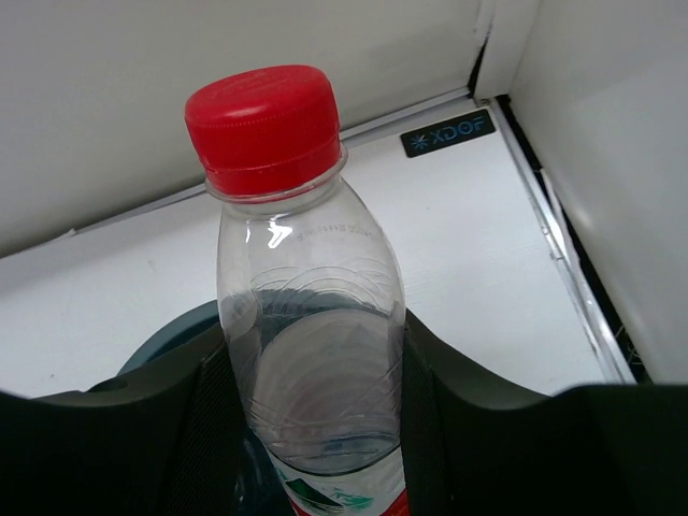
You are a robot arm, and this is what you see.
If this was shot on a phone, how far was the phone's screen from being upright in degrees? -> 73
